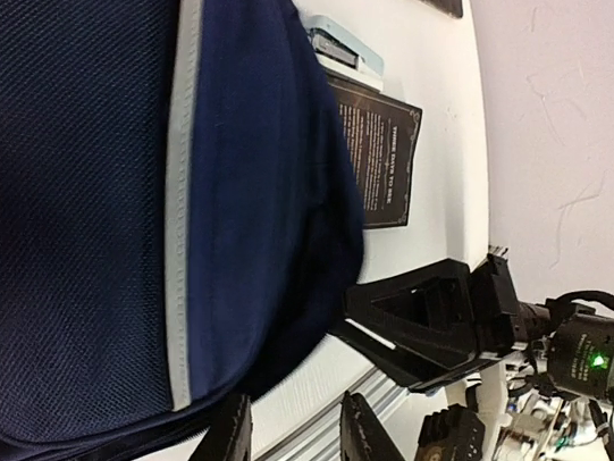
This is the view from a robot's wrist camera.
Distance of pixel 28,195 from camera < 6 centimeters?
No.
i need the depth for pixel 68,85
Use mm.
I'd say 114 millimeters.
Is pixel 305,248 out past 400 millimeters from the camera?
No.
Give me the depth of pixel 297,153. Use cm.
Looks like 21.1 centimeters.
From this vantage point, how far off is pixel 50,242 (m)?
Roughly 0.122 meters.
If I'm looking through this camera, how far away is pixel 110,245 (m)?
I'd say 0.140 meters.
